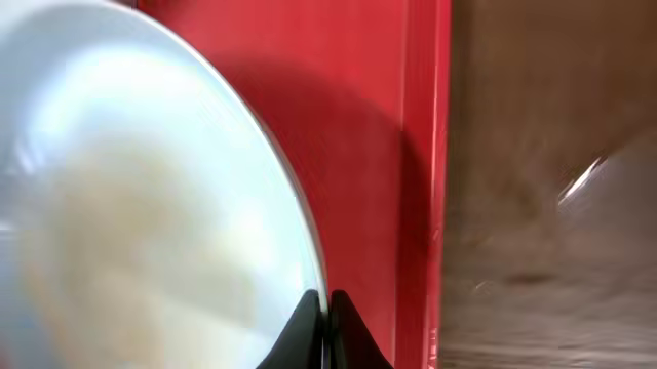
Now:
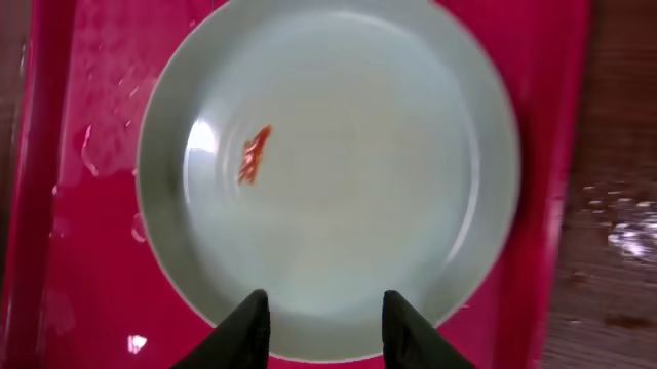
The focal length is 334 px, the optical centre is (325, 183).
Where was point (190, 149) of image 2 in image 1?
[37, 134]
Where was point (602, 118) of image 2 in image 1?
[488, 57]
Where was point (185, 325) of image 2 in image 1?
hidden
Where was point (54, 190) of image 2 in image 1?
out of view
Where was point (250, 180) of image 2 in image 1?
hidden
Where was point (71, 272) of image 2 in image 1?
out of view
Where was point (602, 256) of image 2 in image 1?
[498, 211]
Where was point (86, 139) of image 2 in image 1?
out of view
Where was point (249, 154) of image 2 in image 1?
hidden
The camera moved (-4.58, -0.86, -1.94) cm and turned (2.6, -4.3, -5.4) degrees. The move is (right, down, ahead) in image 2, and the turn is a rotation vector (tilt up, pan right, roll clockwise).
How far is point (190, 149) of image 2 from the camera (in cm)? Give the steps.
In image 1: (37, 134)
Lens distortion: small
Corrected for the turn = (37, 134) rotated by (-2.6, 4.3, 5.4) degrees = (85, 128)
Disparity in x = 85 - 190 = -105 px
Pixels from centre = 85 - 325 = -240 px
Depth = (focal length * move right - pixels from centre * move ahead) / disparity = (334 * (-4.58) - (-240) * (-1.94)) / (-105) = (-1529.72 - 465.6) / (-105) = -1995.32 / (-105) = 19.0 cm
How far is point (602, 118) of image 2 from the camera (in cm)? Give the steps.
In image 1: (488, 57)
Lens distortion: small
Corrected for the turn = (488, 57) rotated by (-2.6, 4.3, 5.4) degrees = (528, 87)
Disparity in x = 528 - 602 = -74 px
Pixels from centre = 528 - 325 = 203 px
Depth = (focal length * move right - pixels from centre * move ahead) / disparity = (334 * (-4.58) - 203 * (-1.94)) / (-74) = (-1529.72 - (-393.82)) / (-74) = -1135.9 / (-74) = 15.4 cm
